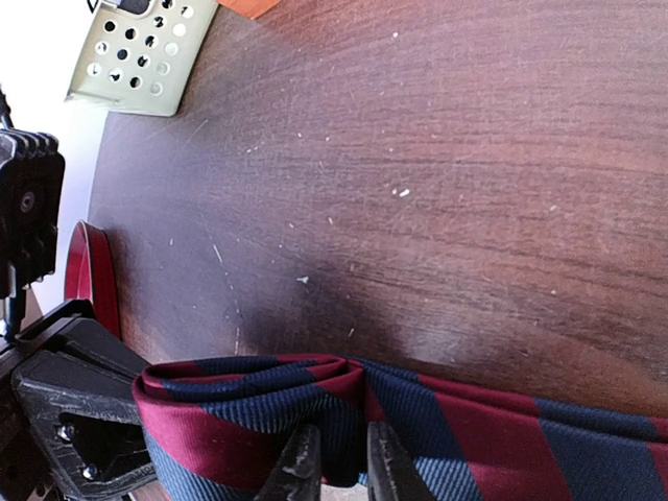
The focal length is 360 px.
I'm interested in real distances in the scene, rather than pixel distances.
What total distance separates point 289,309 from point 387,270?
0.144 ft

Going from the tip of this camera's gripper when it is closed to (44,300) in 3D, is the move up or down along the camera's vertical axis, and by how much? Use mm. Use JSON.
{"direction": "down", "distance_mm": 30}

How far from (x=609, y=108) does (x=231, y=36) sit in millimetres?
207

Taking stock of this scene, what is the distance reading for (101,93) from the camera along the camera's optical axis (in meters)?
0.174

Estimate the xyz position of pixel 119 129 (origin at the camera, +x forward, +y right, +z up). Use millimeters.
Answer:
(355, -264, 143)

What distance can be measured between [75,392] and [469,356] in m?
0.119

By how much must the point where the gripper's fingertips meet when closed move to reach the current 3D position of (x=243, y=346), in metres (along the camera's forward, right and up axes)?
(0.054, -0.043, 0.013)

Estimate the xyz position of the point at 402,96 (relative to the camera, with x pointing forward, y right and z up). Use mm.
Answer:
(104, 20, 48)

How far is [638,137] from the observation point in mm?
59

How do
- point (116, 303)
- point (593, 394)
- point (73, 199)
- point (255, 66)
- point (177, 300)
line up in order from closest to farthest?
point (593, 394) → point (255, 66) → point (177, 300) → point (116, 303) → point (73, 199)

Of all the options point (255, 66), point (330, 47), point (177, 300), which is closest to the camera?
point (330, 47)

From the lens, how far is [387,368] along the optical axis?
9.6 cm

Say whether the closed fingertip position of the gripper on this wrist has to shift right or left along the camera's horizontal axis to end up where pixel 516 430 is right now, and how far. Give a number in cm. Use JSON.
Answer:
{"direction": "right", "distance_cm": 4.0}

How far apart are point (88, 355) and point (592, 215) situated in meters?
0.163

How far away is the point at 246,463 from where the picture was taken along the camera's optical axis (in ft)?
0.247

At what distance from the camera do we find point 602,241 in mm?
65

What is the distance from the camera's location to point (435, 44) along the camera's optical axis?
3.82 inches

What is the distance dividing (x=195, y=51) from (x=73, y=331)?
7.81 inches

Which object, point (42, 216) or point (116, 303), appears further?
point (116, 303)

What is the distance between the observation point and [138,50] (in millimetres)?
179

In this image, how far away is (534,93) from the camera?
0.252 feet

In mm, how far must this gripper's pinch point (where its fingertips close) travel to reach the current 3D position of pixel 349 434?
5

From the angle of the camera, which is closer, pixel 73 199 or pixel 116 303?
pixel 116 303

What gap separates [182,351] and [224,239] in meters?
0.077

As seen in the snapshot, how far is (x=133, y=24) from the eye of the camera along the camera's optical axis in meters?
0.168

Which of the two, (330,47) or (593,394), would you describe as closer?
(593,394)

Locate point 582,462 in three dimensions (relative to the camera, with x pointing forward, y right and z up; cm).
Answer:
(5.6, 5.5, -4.8)
